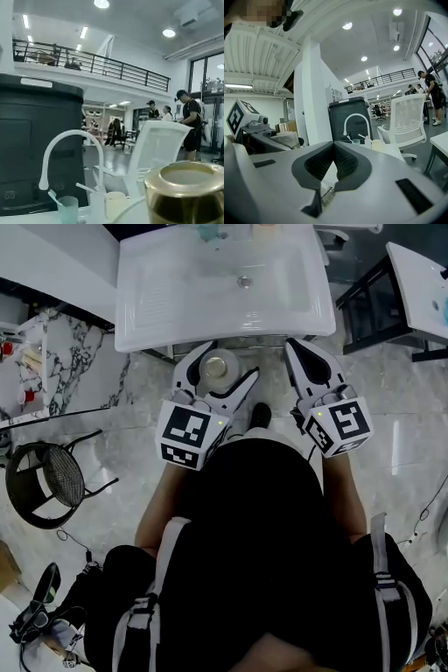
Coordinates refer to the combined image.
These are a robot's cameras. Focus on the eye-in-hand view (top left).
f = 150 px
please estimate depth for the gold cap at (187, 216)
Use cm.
4.9 cm
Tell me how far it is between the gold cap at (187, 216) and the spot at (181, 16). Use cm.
668.6 cm
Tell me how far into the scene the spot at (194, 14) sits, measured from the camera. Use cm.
454.6 cm
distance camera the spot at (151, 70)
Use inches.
276.7 in
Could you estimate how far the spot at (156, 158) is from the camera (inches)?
34.9 in
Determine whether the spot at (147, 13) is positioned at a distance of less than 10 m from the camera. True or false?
True
